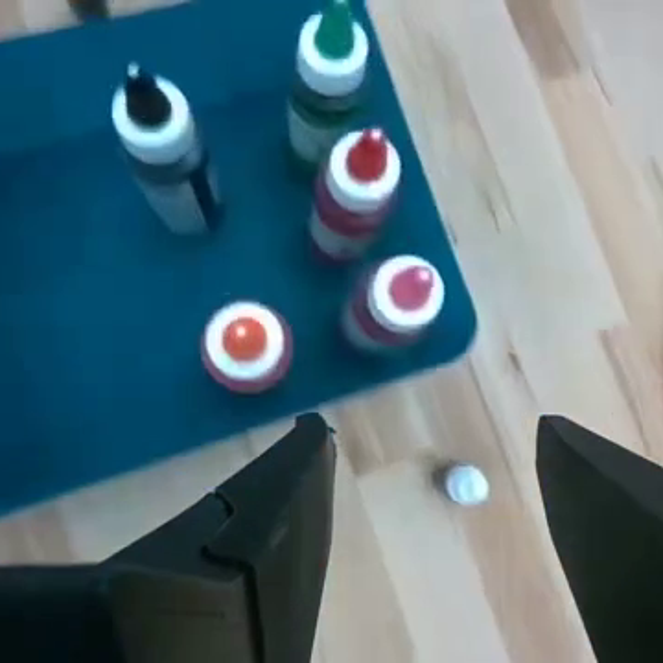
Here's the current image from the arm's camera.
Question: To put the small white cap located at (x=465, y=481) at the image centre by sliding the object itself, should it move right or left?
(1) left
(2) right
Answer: (1) left

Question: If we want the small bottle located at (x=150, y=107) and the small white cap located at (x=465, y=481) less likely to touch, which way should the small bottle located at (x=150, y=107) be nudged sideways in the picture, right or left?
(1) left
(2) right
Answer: (1) left

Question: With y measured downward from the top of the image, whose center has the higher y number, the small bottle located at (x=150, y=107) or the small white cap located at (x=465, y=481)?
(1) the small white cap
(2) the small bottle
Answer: (1) the small white cap

